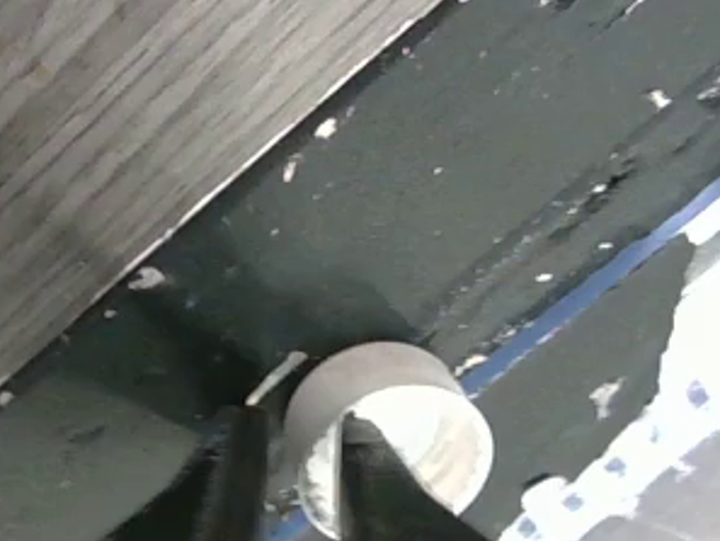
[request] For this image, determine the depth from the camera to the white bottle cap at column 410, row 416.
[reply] 14.9 centimeters
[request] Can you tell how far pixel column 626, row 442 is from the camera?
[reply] 19.6 centimeters
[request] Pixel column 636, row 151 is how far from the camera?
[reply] 15.0 centimeters
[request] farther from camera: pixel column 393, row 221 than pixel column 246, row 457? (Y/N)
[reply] Y
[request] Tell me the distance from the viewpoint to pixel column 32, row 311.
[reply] 12.2 centimeters
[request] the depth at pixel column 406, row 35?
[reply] 12.1 centimeters
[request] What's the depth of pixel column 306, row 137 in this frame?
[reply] 12.3 centimeters
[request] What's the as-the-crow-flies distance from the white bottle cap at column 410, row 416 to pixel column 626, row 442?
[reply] 6.7 centimeters
